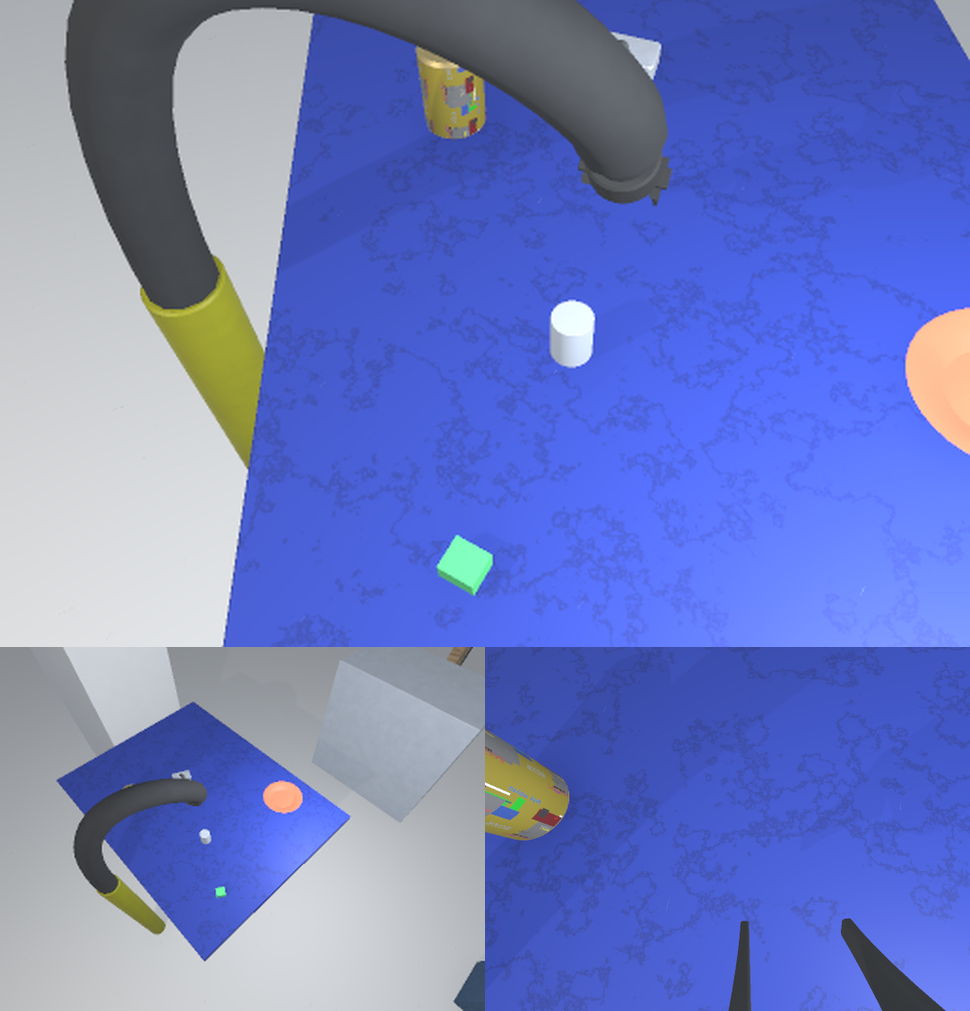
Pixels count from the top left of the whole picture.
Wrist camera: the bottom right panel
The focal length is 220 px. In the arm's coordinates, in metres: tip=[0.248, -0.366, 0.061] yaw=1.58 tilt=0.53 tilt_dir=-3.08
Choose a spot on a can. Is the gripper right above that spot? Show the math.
Can: at (504, 787)
Spot straight below the gripper: (783, 920)
Error right in the picture ≈ -0.204 m
Error up in the picture ≈ 0.101 m
Picture right, in the arm's axes = (cos(yaw), sin(yaw)) = (cos(1.58), sin(1.58)) = (-0.009, 1.000)
Picture up, in the arm's axes = (-sin(yaw), cos(yaw)) = (-1.000, -0.009)
Move = error right × picture right + error up × picture up = -0.204 × (-0.009, 1.000) + 0.101 × (-1.000, -0.009) = (-0.099, -0.205) m
Target = tip + move = (0.248, -0.366) + (-0.099, -0.205) = (0.149, -0.571) m
Distance to move = √((-0.099)² + (-0.205)²) = 0.228 m
Lined up (within 0.02 m)? 0.228 ≥ 0.02, so no
